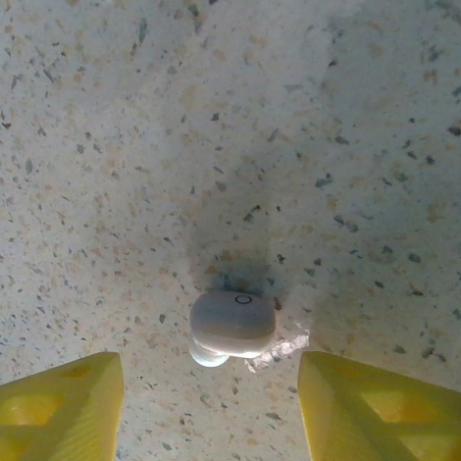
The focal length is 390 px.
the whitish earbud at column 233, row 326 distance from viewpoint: 0.089 m.
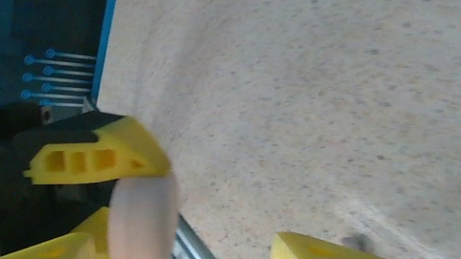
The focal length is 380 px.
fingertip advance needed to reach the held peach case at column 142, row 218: 0.056 m.
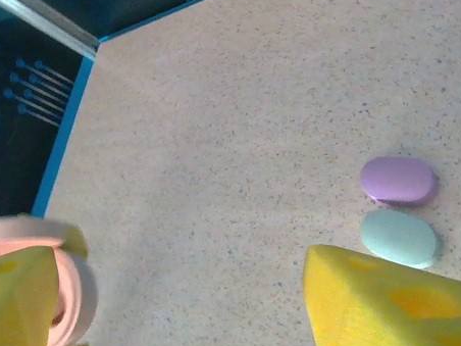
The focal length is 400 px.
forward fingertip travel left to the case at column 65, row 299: 0.041 m.
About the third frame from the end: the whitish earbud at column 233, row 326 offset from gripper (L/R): Right: 0.005 m.
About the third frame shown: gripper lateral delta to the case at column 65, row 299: Left: 0.044 m.
